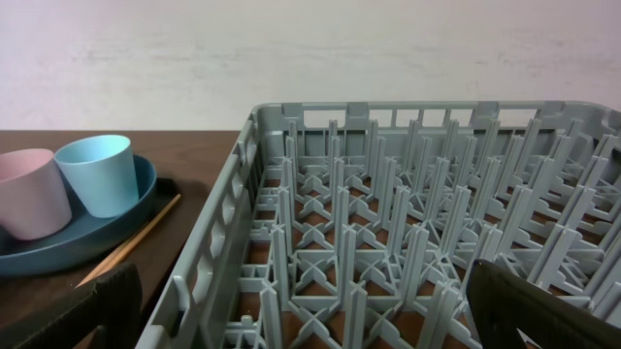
**how far is the wooden chopstick seen at (126, 247) off the gripper centerline, left or right?
a. 19.3 centimeters to the left
b. 19.3 centimeters to the right**
a

**Along the tool's pointing axis, how far past the tip is the wooden chopstick seen at (126, 247)?
a. 9.5 centimeters
b. 4.7 centimeters
c. 2.3 centimeters
d. 19.5 centimeters**
d

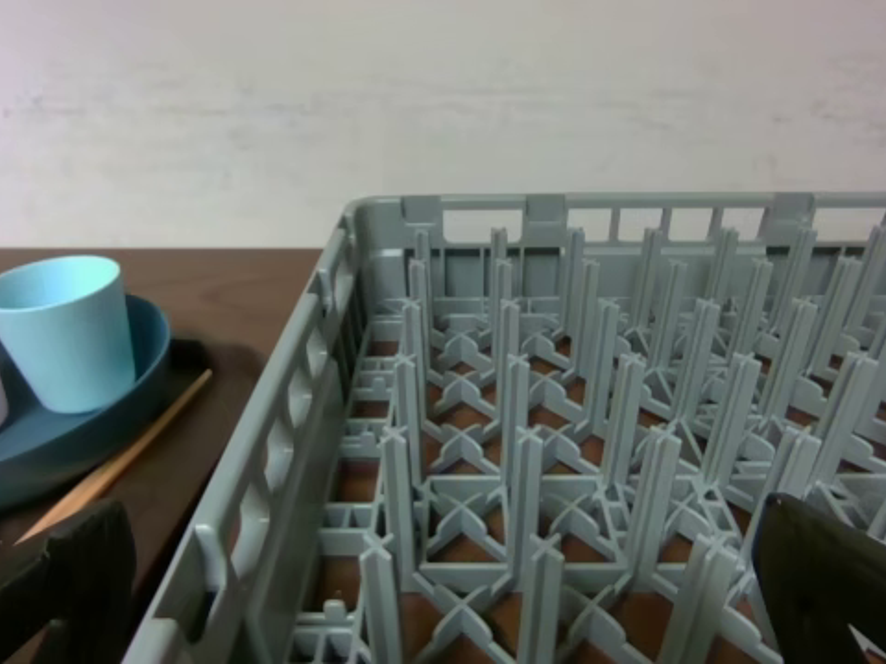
**how far is the chopstick off the gripper centerline, left or right?
a. 19.2 centimeters to the right
b. 19.2 centimeters to the left**
b

**Along the tool's pointing axis, how far past the tip is the chopstick?
a. 19.1 centimeters
b. 30.2 centimeters**
a

